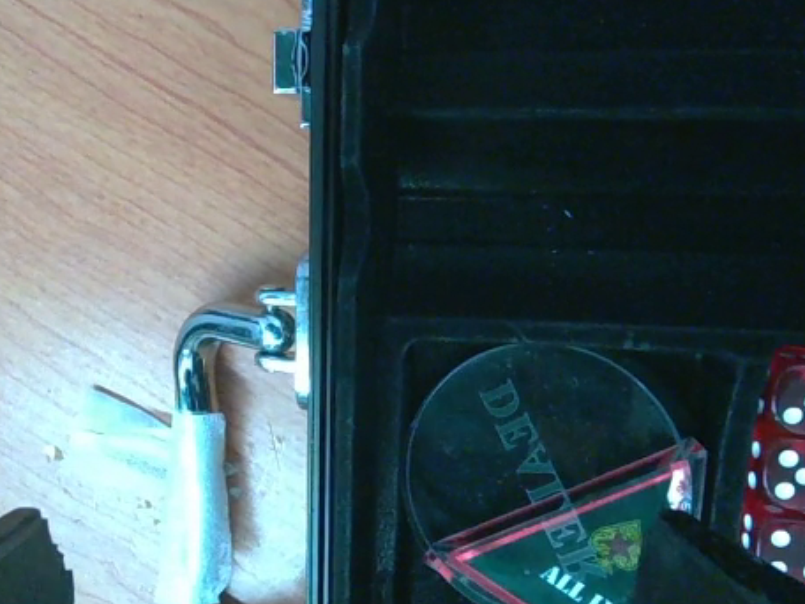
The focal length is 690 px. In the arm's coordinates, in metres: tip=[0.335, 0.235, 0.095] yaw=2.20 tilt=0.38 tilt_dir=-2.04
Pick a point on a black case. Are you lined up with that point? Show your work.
Black case: pixel (609, 99)
Where the gripper would land: (395, 427)
Offset right in the picture ≈ 0.043 m
Offset up in the picture ≈ 0.070 m
Picture right, in the arm's axes = (cos(yaw), sin(yaw)) = (cos(2.20), sin(2.20)) = (-0.589, 0.808)
Picture up, in the arm's axes = (-sin(yaw), cos(yaw)) = (-0.808, -0.589)
Move = offset right × picture right + offset up × picture up = 0.043 × (-0.589, 0.808) + 0.070 × (-0.808, -0.589) = (-0.082, -0.006) m
Target = tip + move = (0.335, 0.235) + (-0.082, -0.006) = (0.253, 0.229) m
Distance to move = √((-0.082)² + (-0.006)²) = 0.082 m
Lined up (within 0.02 m)? 0.082 ≥ 0.02, so no
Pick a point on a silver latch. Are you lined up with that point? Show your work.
Silver latch: pixel (292, 41)
Where the gripper would land: (395, 427)
Offset right in the picture ≈ -0.021 m
Offset up in the picture ≈ 0.081 m
Picture right, in the arm's axes = (cos(yaw), sin(yaw)) = (cos(2.20), sin(2.20)) = (-0.589, 0.808)
Picture up, in the arm's axes = (-sin(yaw), cos(yaw)) = (-0.808, -0.589)
Move = offset right × picture right + offset up × picture up = -0.021 × (-0.589, 0.808) + 0.081 × (-0.808, -0.589) = (-0.053, -0.065) m
Target = tip + move = (0.335, 0.235) + (-0.053, -0.065) = (0.282, 0.170) m
Distance to move = √((-0.053)² + (-0.065)²) = 0.084 m
Lined up (within 0.02 m)? 0.084 ≥ 0.02, so no
